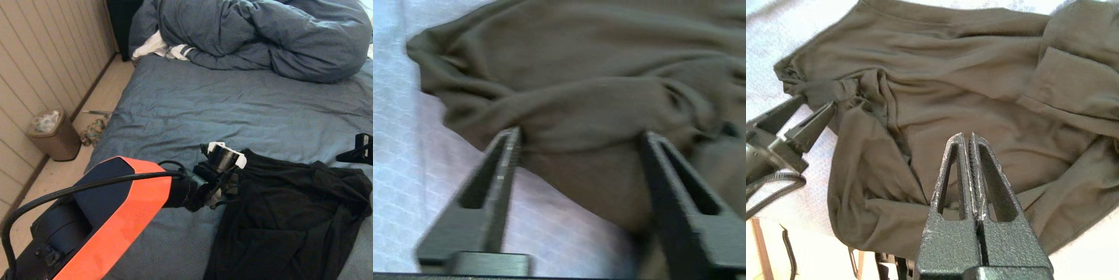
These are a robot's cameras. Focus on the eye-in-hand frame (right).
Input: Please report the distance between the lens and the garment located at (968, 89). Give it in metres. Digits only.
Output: 0.291
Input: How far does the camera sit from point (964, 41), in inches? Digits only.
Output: 11.1
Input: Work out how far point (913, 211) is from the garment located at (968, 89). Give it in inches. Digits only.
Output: 7.2
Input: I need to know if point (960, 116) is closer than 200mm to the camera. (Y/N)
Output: N
